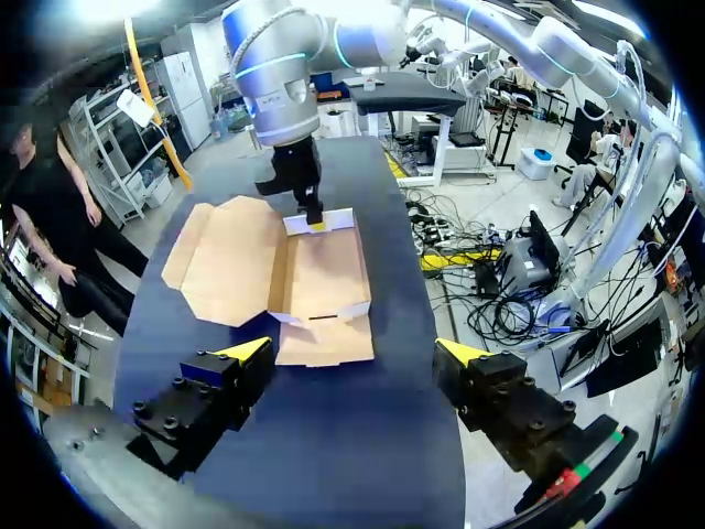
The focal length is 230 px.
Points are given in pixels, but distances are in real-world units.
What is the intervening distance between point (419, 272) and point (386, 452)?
0.940ft

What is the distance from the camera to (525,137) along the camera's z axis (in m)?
2.50

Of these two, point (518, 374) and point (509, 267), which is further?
point (509, 267)

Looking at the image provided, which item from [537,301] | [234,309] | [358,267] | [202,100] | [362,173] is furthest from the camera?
[202,100]

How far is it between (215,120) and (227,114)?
0.788 ft

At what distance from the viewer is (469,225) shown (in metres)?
1.47

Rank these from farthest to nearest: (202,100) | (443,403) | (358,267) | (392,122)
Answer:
(202,100)
(392,122)
(358,267)
(443,403)

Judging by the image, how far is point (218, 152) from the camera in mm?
2736

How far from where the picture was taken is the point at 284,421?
0.25 meters

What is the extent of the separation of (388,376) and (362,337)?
0.07 metres

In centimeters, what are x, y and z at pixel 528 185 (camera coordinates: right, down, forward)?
(171.9, -72.0, 175.1)

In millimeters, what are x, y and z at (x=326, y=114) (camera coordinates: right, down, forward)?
(-290, -1507, 2086)

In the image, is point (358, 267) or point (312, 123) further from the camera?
point (358, 267)

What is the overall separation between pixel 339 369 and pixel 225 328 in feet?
0.69

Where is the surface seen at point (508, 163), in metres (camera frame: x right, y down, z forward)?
(1.640, -1.011, 1.936)

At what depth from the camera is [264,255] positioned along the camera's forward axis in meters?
0.36

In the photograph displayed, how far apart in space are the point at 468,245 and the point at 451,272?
336 millimetres

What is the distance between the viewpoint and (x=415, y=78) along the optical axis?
1476mm

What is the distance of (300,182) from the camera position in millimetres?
337

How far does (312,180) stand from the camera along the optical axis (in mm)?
339

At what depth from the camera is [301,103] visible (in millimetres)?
246

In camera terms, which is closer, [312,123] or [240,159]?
[312,123]

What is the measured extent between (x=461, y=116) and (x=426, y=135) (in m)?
0.44
